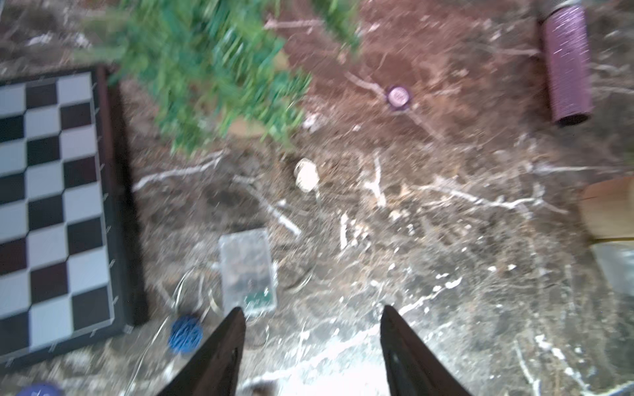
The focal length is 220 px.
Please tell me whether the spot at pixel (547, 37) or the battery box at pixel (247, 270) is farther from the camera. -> The spot at pixel (547, 37) is further.
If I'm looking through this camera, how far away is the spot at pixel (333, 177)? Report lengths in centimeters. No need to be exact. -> Looks like 29 centimeters.
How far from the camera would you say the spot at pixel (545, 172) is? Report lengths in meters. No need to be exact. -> About 0.32 meters from the camera.
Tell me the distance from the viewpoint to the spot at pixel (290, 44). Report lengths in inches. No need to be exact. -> 13 inches.
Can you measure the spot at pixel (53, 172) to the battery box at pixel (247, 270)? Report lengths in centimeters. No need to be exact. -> approx 22 centimeters
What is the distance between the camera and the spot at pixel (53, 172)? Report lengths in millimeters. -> 225 millimeters.
